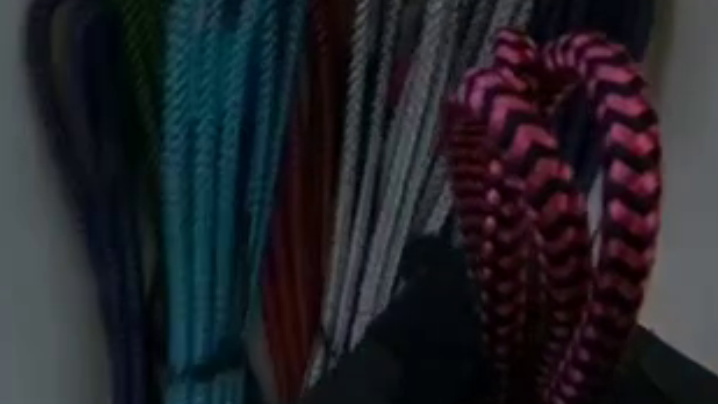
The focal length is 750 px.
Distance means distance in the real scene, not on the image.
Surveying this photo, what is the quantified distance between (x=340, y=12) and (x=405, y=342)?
0.087m

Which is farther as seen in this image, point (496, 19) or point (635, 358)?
point (496, 19)

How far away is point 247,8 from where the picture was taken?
0.449ft

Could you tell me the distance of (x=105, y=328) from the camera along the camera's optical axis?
15.9cm

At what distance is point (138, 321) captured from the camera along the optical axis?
15.5cm

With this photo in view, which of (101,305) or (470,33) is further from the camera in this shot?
(101,305)

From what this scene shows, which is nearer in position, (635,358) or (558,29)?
(635,358)

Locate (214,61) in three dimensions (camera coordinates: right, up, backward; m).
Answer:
(-0.026, 0.026, -0.141)

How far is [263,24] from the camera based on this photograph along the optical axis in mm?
138

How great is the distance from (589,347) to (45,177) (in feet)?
0.396

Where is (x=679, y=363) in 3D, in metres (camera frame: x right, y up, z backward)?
(0.030, -0.015, -0.068)

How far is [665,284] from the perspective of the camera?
6.23 inches

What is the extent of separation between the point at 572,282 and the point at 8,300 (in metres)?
0.118

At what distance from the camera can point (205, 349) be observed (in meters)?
0.152

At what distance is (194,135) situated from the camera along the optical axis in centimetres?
14.3

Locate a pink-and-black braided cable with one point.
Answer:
(556, 231)

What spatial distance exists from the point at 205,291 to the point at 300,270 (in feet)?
0.061

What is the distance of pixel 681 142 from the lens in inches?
5.84
